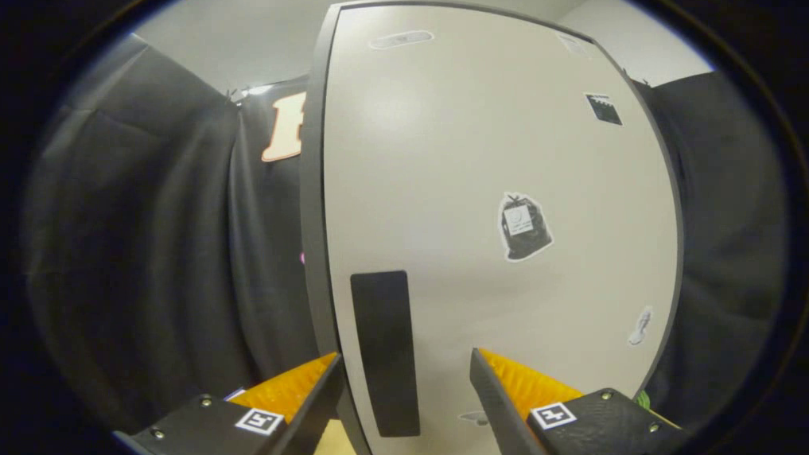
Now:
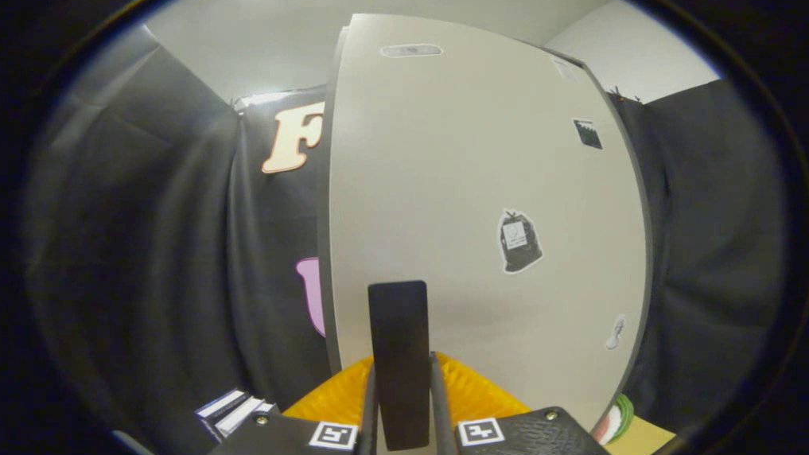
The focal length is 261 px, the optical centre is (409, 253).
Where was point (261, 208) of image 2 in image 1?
[263, 198]
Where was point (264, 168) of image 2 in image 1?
[264, 156]
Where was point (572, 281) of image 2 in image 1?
[605, 273]
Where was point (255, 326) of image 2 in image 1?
[262, 321]
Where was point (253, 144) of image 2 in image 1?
[252, 133]
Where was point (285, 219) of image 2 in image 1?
[288, 209]
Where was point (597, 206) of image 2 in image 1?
[629, 188]
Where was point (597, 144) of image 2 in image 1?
[615, 119]
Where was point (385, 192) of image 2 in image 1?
[385, 170]
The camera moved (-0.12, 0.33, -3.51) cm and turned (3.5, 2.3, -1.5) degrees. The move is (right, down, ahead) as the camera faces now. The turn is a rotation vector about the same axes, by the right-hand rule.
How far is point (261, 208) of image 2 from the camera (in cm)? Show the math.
In image 1: (263, 198)
Lens distortion: too large to triangulate
Depth by eye ≈ 68.5 cm
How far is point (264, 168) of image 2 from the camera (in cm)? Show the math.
In image 1: (264, 156)
Lens distortion: too large to triangulate
Depth by eye ≈ 70.6 cm
